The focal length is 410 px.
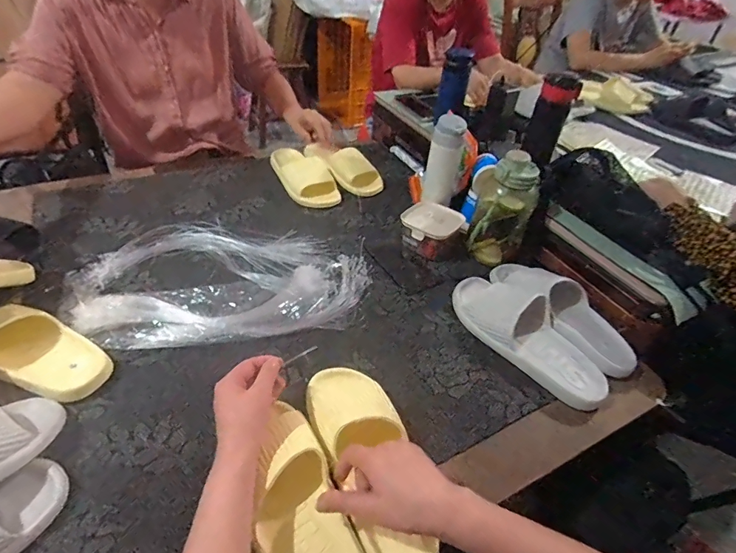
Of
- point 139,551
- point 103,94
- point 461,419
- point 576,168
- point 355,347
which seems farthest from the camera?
point 103,94

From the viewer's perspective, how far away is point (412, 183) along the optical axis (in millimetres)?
1073

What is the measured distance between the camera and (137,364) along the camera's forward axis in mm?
596

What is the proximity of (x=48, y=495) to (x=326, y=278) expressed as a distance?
1.527ft

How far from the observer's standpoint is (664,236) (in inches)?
28.05

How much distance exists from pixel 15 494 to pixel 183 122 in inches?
35.00

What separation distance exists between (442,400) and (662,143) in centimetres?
95.7

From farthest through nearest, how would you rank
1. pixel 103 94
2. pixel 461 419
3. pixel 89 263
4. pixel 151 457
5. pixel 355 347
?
1. pixel 103 94
2. pixel 89 263
3. pixel 355 347
4. pixel 461 419
5. pixel 151 457

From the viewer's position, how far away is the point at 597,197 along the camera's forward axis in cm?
77.5

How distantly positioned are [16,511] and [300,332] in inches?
15.09

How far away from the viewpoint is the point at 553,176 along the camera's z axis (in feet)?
2.696

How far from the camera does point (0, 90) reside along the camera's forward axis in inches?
33.42

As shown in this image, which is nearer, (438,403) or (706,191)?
(438,403)

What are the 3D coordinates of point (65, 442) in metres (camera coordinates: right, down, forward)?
(-0.370, 0.203, 0.506)

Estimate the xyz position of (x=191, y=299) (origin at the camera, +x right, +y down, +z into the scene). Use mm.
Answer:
(-290, 38, 681)

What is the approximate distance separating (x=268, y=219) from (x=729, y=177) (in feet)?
3.848

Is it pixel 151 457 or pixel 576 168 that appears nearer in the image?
pixel 151 457

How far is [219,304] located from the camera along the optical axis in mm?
676

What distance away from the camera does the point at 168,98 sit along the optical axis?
103.5 centimetres

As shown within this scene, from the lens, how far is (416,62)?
4.580 feet

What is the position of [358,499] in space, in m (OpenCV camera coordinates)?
(-0.010, 0.216, 0.401)

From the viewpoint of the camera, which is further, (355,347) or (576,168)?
(576,168)

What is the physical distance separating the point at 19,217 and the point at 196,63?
21.75 inches
